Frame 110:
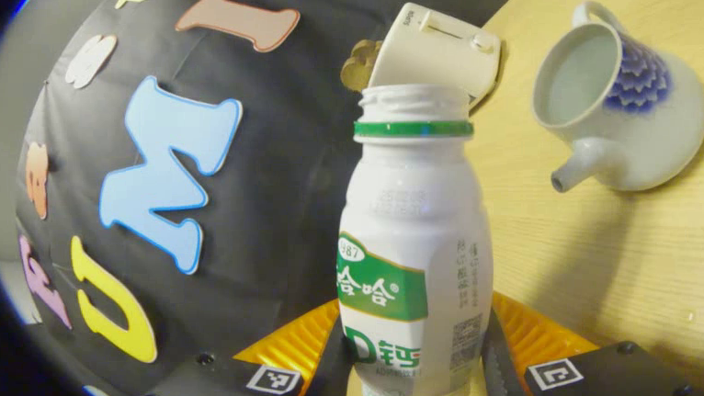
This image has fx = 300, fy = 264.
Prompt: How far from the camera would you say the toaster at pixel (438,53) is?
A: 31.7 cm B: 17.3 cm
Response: A: 31.7 cm

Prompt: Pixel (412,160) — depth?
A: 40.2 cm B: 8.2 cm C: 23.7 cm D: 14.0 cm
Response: B: 8.2 cm

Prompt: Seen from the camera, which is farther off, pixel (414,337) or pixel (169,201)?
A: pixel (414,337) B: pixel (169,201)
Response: B: pixel (169,201)

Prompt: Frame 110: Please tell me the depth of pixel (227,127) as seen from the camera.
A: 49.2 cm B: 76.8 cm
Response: A: 49.2 cm

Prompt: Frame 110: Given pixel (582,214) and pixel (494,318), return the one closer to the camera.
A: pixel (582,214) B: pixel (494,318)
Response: B: pixel (494,318)

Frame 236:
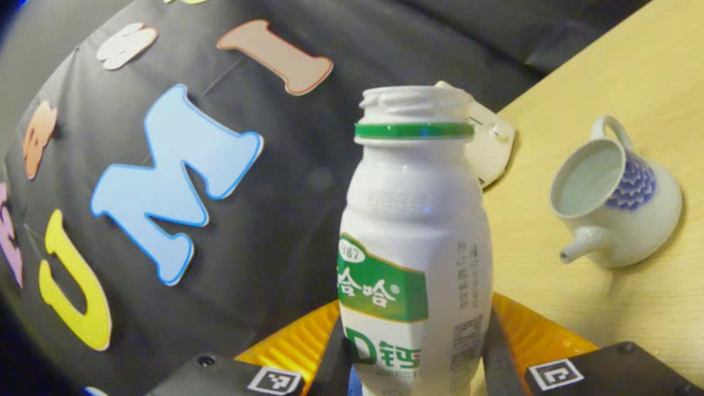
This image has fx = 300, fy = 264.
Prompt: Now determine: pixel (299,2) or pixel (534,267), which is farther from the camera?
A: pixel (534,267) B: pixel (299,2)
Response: B: pixel (299,2)

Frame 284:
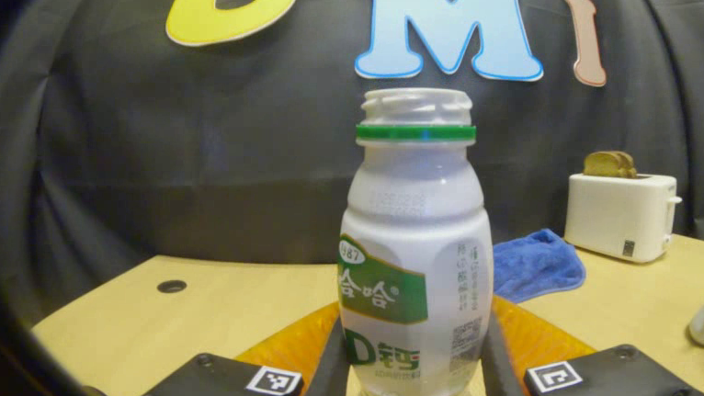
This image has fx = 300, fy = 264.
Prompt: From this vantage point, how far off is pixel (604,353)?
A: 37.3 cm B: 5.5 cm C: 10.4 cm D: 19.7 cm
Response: B: 5.5 cm

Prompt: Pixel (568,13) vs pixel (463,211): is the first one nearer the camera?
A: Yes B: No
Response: B: No

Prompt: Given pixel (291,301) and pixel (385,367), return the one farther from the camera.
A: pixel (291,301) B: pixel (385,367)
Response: A: pixel (291,301)

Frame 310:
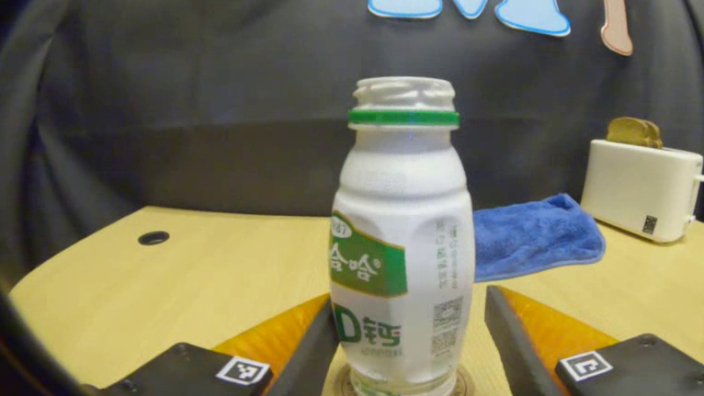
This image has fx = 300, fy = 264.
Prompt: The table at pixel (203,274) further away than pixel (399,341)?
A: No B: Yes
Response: B: Yes

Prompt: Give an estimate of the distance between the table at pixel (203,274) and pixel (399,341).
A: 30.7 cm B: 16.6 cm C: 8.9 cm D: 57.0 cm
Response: A: 30.7 cm

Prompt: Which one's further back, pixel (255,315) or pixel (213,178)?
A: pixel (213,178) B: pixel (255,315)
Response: A: pixel (213,178)

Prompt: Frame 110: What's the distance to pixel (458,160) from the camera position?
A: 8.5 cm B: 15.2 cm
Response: A: 8.5 cm

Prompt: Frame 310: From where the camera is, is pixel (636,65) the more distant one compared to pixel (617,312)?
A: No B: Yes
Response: B: Yes

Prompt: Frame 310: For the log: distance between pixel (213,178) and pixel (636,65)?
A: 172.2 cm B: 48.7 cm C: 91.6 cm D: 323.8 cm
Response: C: 91.6 cm

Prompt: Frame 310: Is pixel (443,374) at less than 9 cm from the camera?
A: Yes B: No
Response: B: No

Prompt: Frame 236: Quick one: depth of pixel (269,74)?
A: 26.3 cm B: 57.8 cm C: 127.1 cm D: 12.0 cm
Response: B: 57.8 cm

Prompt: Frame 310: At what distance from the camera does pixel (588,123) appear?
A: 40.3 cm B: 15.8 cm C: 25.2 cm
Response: A: 40.3 cm

